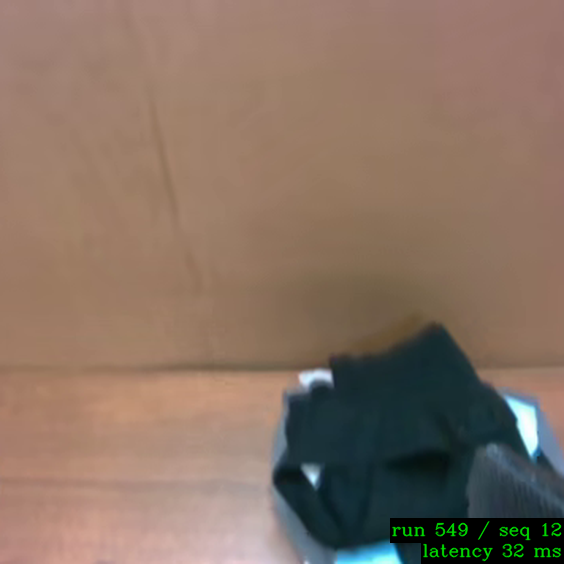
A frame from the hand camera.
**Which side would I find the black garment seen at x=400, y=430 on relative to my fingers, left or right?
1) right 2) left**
1

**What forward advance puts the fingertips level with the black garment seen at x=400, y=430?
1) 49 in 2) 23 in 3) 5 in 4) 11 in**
4

